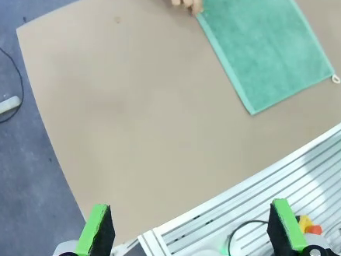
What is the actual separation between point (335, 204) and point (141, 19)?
0.849 m

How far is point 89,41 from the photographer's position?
66.0 cm

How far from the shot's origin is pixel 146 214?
1.996ft

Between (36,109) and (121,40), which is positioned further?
(36,109)

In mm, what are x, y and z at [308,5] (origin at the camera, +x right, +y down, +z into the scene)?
(440, -403, 780)

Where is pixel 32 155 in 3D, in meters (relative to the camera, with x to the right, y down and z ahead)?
(-0.770, 0.148, 1.437)

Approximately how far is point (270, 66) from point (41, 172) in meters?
1.278

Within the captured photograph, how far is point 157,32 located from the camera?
2.253 ft

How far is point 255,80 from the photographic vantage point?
700mm

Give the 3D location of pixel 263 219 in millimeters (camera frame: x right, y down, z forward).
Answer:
(277, 276, 785)

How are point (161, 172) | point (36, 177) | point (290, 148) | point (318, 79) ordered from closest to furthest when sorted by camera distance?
point (161, 172) → point (290, 148) → point (318, 79) → point (36, 177)

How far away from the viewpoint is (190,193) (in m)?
0.629

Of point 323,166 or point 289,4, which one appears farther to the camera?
point 323,166

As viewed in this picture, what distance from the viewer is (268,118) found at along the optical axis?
0.687 m

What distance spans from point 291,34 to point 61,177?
129.3cm

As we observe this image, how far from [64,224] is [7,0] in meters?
1.494

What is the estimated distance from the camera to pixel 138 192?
2.017 ft

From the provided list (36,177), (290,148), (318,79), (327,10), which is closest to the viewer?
(290,148)

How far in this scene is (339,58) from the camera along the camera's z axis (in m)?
0.760

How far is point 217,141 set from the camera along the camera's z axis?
0.658 meters

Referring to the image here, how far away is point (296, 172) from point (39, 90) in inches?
30.38

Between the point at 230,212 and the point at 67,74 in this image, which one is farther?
the point at 230,212

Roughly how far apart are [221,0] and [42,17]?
1.615 ft
